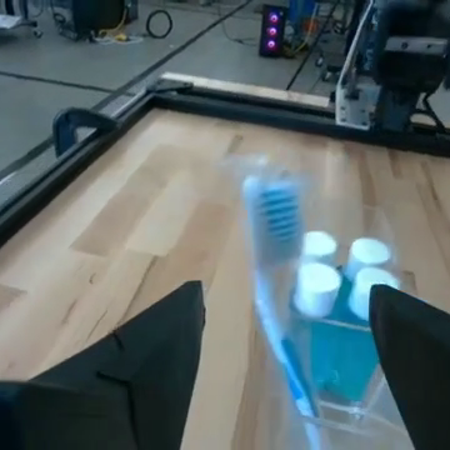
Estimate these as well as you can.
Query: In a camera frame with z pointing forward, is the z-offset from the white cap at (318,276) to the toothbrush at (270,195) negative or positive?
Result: Negative
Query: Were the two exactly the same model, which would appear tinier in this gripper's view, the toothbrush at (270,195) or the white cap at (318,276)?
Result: The white cap
